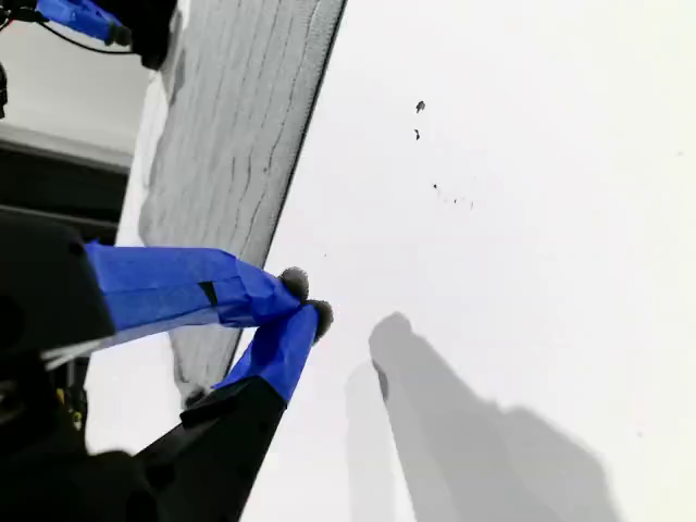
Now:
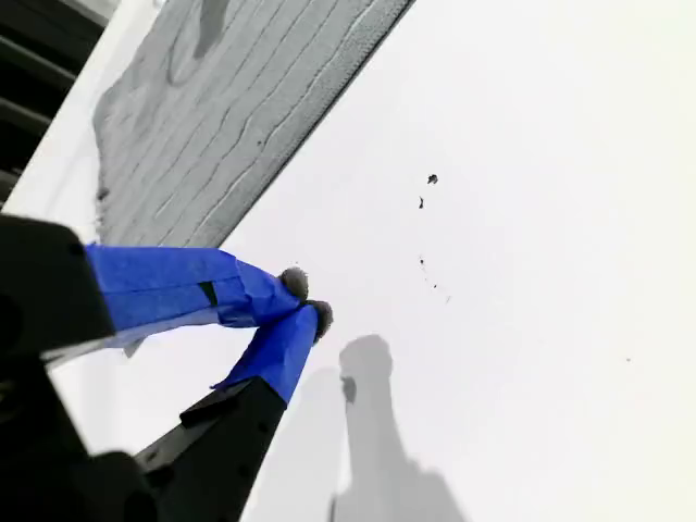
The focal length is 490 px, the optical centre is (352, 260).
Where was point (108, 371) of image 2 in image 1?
hidden
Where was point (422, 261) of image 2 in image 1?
[435, 186]
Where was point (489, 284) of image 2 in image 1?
[507, 166]
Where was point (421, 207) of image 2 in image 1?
[417, 138]
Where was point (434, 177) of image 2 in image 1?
[421, 104]
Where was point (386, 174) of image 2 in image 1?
[378, 128]
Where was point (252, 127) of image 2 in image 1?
[256, 160]
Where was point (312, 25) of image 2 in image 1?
[279, 48]
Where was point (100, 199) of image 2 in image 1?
hidden
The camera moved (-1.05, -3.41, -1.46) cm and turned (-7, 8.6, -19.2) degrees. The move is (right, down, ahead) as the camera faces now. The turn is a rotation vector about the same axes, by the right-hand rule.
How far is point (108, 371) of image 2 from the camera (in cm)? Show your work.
Match in image 1: hidden, so can't triangulate
Depth ≈ 28.0 cm
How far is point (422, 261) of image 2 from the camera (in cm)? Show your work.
Match in image 1: (435, 186)
Lens distortion: small
Corrected for the turn = (435, 186) rotated by (7, -8.6, 19.2) degrees = (393, 146)
Disparity in y = 146 − 261 = -115 px
Pixels from centre = 146 − 260 = -114 px
Depth = (focal length × move down − pixels from centre × move ahead) ÷ disparity = (490 × (-3.41) − (-114) × (-1.46)) ÷ (-115) = (-1670.9 − 166.44) ÷ (-115) = -1837.34 ÷ (-115) = 16.0 cm
